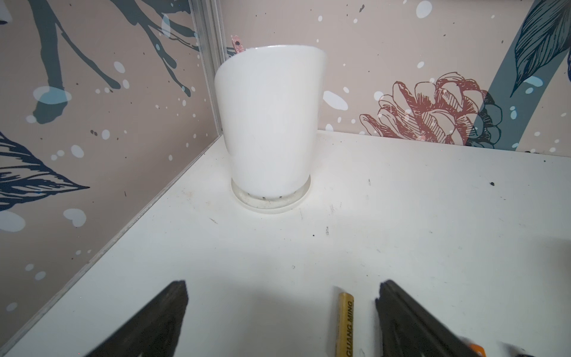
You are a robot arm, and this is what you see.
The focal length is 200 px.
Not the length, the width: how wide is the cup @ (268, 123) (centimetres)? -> 10.9 cm
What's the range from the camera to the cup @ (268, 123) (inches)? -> 7.9 in
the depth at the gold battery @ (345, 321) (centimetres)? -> 16.1 cm
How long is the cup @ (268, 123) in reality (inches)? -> 6.9 in
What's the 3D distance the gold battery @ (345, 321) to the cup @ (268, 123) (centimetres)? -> 17.6 cm
